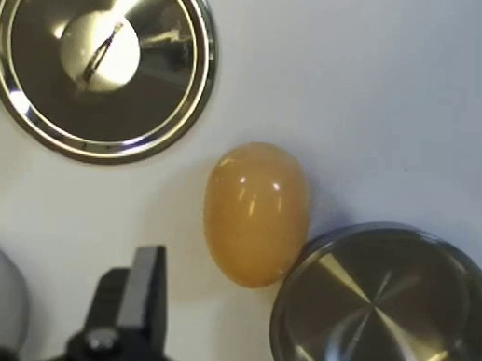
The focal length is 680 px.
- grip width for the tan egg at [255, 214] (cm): 4
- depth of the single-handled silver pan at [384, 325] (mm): 300
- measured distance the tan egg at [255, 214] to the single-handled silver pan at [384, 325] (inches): 3
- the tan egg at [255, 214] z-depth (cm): 27
